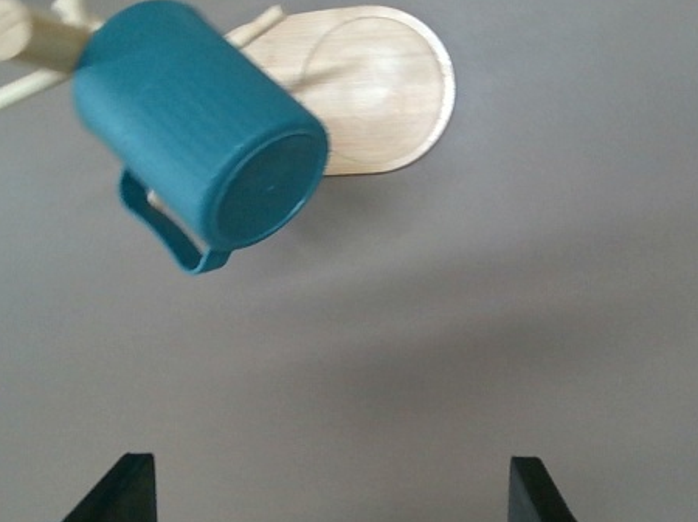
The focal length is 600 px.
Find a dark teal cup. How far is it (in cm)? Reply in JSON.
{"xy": [203, 132], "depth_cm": 24.3}
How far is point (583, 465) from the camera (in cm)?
52.9
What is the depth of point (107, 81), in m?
0.26
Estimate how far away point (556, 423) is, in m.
0.53
